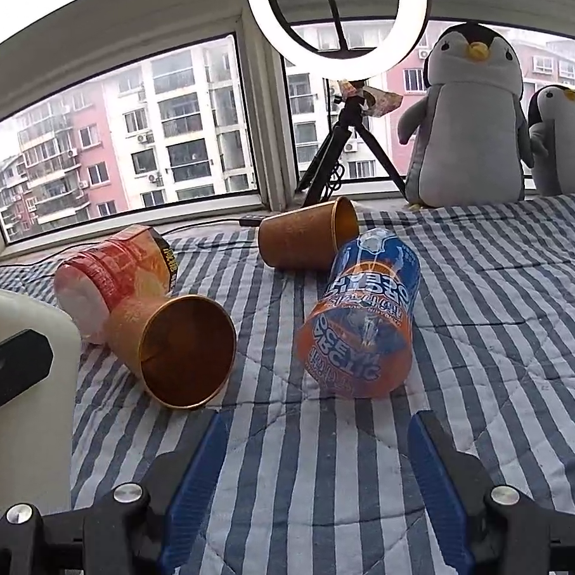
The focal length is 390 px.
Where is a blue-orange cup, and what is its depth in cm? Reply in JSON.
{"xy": [364, 321], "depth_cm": 20.1}
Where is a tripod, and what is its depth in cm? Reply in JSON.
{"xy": [350, 111], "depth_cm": 45.7}
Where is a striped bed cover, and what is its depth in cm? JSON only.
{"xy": [567, 384], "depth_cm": 20.9}
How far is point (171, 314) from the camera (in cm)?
26.5
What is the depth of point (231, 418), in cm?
22.7
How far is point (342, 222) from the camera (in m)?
0.364
